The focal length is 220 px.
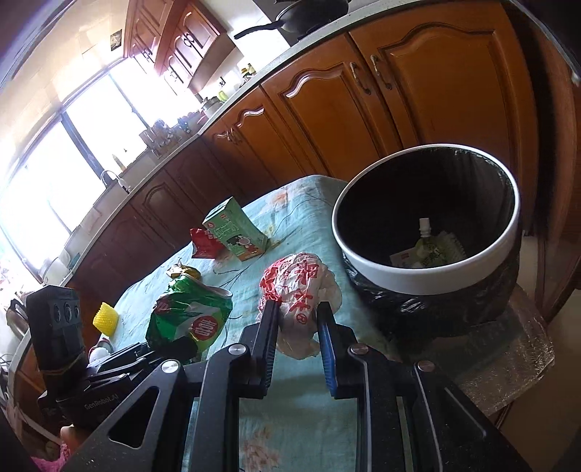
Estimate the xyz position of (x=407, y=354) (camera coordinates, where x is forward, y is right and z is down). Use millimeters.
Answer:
(192, 116, 109)

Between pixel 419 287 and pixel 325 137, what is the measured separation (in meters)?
0.80

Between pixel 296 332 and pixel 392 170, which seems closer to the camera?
pixel 296 332

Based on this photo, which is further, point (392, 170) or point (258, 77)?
point (258, 77)

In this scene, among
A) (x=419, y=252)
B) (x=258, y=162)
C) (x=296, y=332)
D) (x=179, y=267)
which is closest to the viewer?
(x=296, y=332)

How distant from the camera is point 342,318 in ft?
0.58

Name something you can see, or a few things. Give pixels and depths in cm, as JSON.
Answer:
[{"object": "trash bin", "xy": [429, 279], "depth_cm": 13.7}]

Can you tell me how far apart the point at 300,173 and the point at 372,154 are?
1.465ft

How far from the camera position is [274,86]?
709 mm

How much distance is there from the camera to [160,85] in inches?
61.27

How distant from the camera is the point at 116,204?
4.913 ft

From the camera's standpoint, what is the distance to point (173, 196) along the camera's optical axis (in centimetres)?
141.8

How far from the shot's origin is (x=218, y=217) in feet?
0.92

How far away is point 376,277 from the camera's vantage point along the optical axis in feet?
0.57

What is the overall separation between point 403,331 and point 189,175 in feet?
5.45

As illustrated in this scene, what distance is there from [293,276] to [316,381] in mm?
89

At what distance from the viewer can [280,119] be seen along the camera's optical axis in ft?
2.79

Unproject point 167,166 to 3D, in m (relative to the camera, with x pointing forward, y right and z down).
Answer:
(1.341, -0.915, -0.591)
